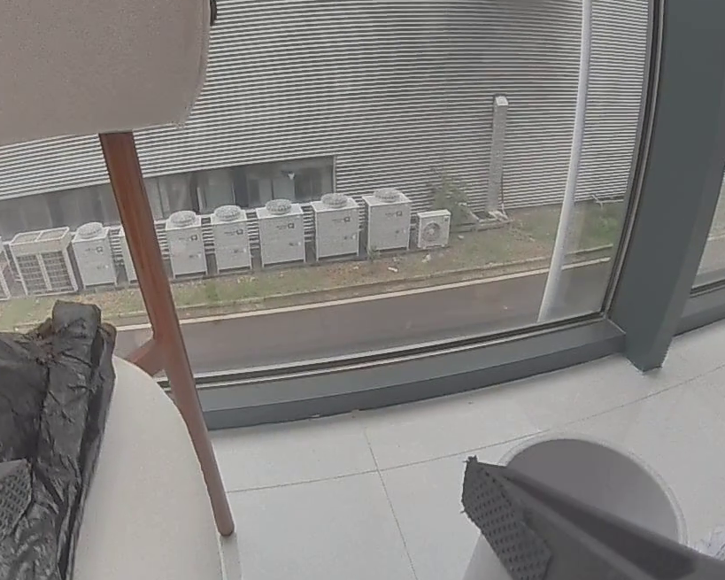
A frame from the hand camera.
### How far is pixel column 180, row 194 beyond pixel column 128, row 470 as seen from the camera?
44.7 cm.

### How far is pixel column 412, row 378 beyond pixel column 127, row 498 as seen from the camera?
69.8 cm.

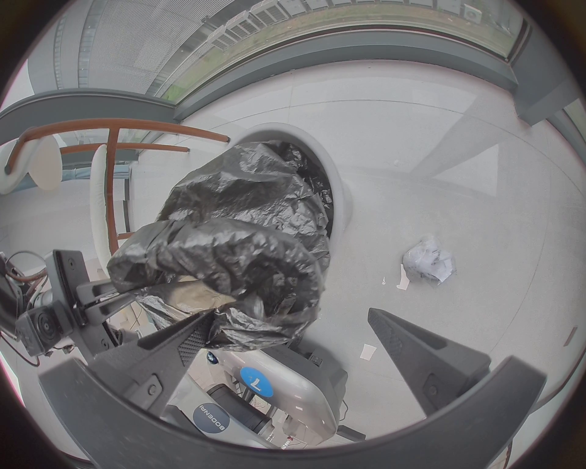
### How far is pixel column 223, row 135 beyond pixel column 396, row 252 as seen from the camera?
16.2 cm.

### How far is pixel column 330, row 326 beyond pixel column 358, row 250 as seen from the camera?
7.8 cm.

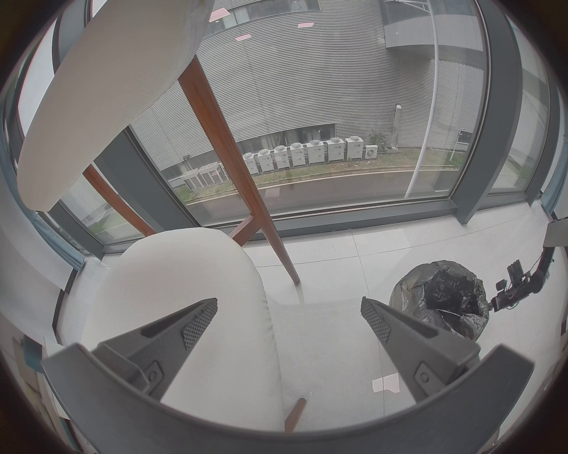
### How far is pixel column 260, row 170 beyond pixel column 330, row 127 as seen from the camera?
13.4 cm.

